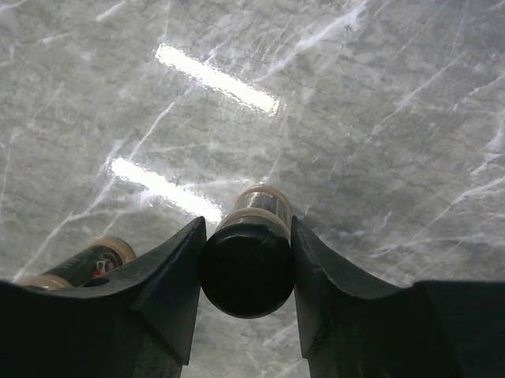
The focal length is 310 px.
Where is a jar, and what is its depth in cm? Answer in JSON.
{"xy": [246, 272], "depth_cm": 12.4}
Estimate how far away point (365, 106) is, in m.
0.211
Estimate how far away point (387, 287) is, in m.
0.070
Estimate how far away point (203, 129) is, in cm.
22.2
